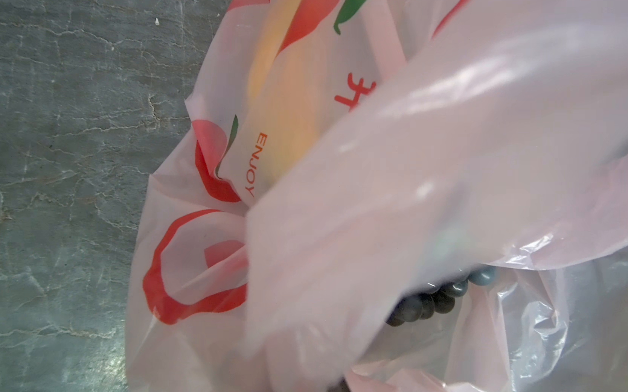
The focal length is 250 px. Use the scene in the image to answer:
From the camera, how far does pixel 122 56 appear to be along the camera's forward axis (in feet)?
0.490

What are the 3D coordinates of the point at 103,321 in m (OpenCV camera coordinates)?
(-0.119, 0.066, 0.140)

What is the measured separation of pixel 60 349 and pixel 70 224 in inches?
2.43

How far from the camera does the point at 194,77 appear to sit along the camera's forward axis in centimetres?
16.4

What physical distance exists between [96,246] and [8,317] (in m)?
0.047

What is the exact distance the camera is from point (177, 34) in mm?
162

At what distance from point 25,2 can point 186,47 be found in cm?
8.7

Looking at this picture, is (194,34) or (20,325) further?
(194,34)

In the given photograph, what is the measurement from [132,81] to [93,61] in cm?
2.3

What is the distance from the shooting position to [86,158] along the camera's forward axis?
0.140m

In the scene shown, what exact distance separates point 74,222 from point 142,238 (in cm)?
3.9

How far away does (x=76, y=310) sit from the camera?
0.445ft

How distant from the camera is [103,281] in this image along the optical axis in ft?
0.462

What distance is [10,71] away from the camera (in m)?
0.129

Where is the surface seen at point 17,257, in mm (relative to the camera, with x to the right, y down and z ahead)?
(-157, 31, 127)

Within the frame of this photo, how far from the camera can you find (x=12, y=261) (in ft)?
0.414

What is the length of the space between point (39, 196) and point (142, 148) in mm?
56

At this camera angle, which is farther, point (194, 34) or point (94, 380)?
point (194, 34)

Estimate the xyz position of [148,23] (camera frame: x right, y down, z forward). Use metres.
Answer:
(-0.110, -0.107, 0.156)

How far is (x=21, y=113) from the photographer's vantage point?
5.12 inches

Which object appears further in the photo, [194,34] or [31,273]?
[194,34]
